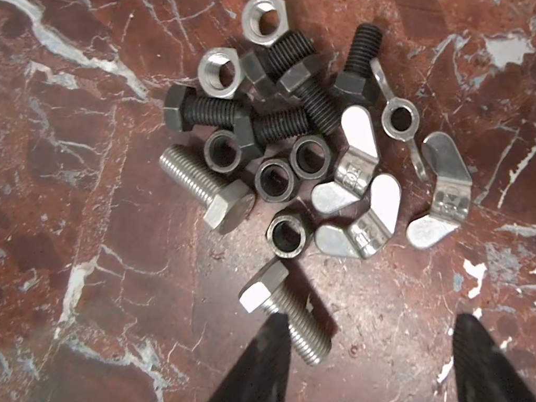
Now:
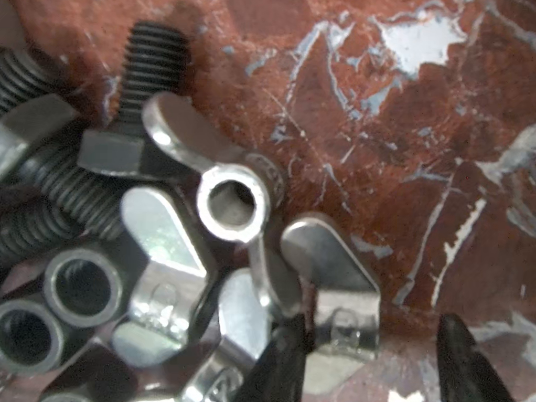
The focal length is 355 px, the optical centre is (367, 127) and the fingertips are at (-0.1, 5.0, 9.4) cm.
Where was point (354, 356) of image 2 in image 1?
[452, 217]
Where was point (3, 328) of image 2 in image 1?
[264, 173]
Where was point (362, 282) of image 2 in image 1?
[463, 173]
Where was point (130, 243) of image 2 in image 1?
[341, 136]
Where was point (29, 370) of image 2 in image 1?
[273, 199]
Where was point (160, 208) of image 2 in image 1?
[362, 118]
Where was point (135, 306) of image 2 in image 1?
[338, 170]
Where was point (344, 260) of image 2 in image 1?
[455, 158]
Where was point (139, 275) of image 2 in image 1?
[342, 155]
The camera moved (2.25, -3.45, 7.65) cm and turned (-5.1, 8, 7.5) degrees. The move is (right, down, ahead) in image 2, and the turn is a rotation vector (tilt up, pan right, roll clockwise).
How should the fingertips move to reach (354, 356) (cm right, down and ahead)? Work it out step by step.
In image 1: (452, 217)
Lens distortion: small
Without the rotation = (452, 217) rotated by (5.1, -8, -7.5) degrees = (409, 174)
Parallax in y = 174 − 356 = -182 px
Pixels from centre = 174 − 127 = 47 px
Depth = (focal length × move down − pixels from centre × move ahead) ÷ parallax = (355 × (-3.45) − 47 × 7.65) ÷ (-182) = (-1224.75 − 359.55) ÷ (-182) = -1584.3 ÷ (-182) = 8.7 cm
Right of the camera ≈ -0.3 cm
Down from the camera ≈ 5.3 cm
From the fingertips = (right, down, depth) − fingertips = (-0.3, 5.3, 8.7) − (-0.1, 5.0, 9.4) = (-0.2, 0.3, -0.7) cm
If I closed now, would that point be between the fingertips? yes
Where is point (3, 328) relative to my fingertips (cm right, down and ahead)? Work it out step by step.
In image 1: (264, 173)
Lens distortion: small
Without the rotation = (264, 173) rotated by (5.1, -8, -7.5) degrees = (214, 160)
Parallax in x = 214 − 3 = 211 px
Pixels from centre = 214 − 367 = -153 px
Depth = (focal length × move right − pixels from centre × move ahead) ÷ parallax = (355 × 2.25 − (-153) × 7.65) ÷ 211 = (798.75 − (-1170.45)) ÷ 211 = 1969.2 ÷ 211 = 9.3 cm
Right of the camera ≈ -9.6 cm
Down from the camera ≈ 5.0 cm
From the fingertips = (right, down, depth) − fingertips = (-9.6, 5.0, 9.3) − (-0.1, 5.0, 9.4) = (-9.5, 0.0, -0.1) cm
If I closed now, would that point be between the fingertips? no
